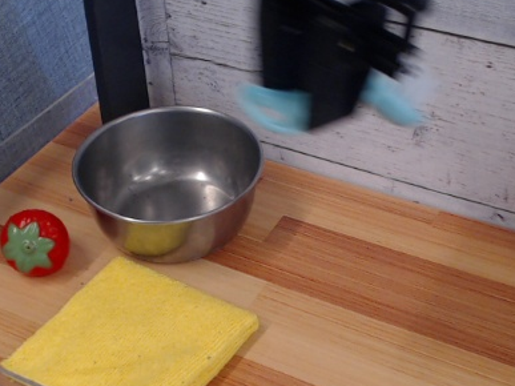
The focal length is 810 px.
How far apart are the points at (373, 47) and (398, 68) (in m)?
0.013
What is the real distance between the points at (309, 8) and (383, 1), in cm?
4.6
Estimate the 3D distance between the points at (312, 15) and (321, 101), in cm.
3.4
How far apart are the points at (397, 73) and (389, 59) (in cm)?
0.6
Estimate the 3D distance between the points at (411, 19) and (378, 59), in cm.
2.0
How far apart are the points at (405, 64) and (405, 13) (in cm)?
1.9
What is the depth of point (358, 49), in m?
0.308
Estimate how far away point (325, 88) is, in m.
0.320
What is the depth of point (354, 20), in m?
0.301
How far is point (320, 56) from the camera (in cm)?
31.3
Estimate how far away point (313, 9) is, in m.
0.320
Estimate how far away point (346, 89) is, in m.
0.337
